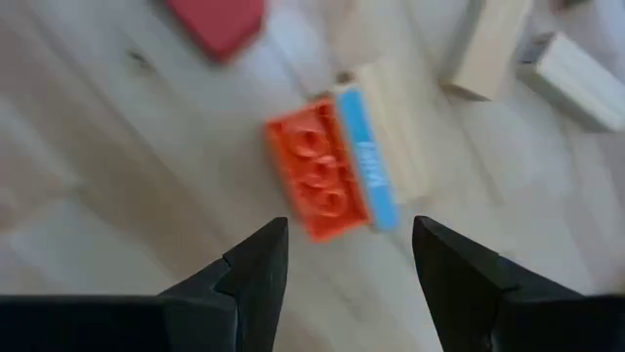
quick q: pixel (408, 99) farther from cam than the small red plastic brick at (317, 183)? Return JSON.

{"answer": true}

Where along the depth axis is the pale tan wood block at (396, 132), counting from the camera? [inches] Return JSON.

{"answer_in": 6.9}

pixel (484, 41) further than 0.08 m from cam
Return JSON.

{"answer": true}

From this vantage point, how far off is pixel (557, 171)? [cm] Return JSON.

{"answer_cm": 20.9}

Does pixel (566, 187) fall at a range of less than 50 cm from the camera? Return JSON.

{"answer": true}

